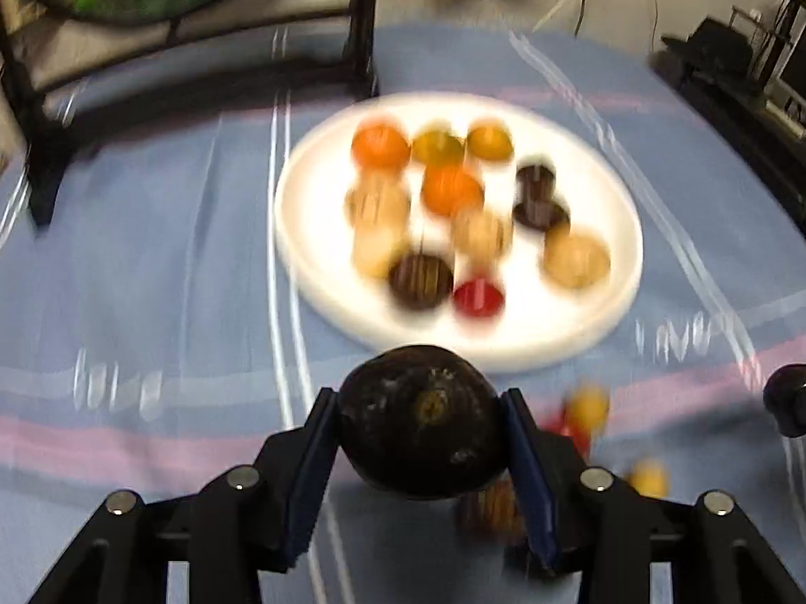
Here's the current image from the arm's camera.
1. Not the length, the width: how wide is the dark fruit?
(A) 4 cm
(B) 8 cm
(A) 4 cm
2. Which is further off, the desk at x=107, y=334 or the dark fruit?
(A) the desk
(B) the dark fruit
(A) the desk
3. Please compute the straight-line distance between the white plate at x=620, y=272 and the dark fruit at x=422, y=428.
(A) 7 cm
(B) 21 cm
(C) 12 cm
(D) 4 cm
(B) 21 cm
